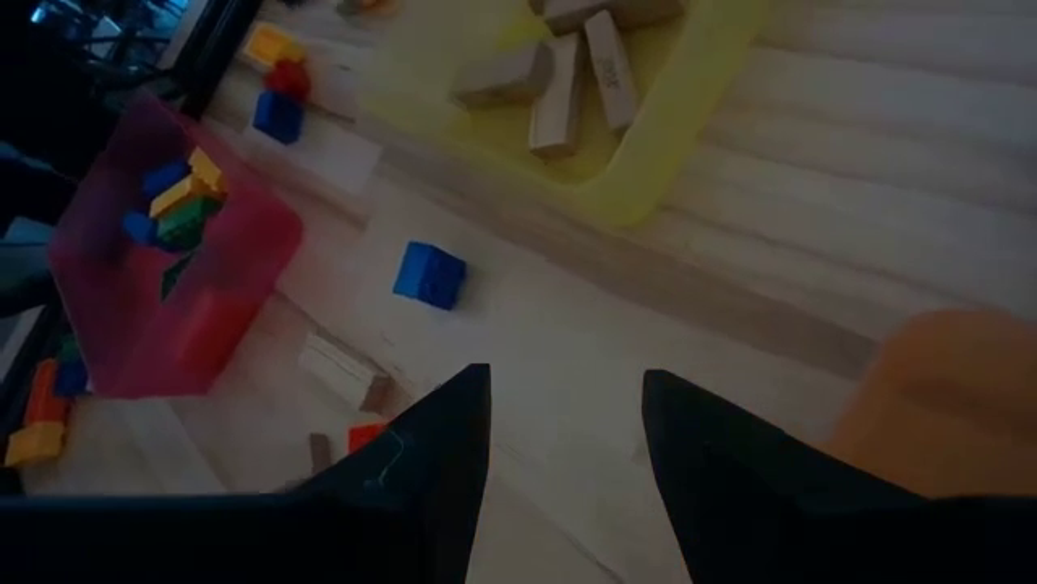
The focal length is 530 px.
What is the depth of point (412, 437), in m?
0.07
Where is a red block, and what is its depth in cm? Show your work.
Pixel: (285, 80)
Edges: (272, 69), (310, 87)
Span in pixels = √((310 - 272)² + (87 - 69)²) = 42 px
True span ≈ 3.6 cm
Depth = focal length × true span / span in pixels = 530 × 3.6 / 42 = 45.4 cm
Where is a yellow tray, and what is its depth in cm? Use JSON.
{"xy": [610, 184], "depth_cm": 22.1}
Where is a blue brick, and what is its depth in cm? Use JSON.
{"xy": [159, 179], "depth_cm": 49.0}
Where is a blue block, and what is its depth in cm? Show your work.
Pixel: (279, 112)
Edges: (270, 134), (288, 98)
Span in pixels = √((288 - 270)² + (134 - 98)²) = 40 px
True span ≈ 3.5 cm
Depth = focal length × true span / span in pixels = 530 × 3.5 / 40 = 46.4 cm
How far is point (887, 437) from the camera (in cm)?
19.7
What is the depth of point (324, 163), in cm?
42.3
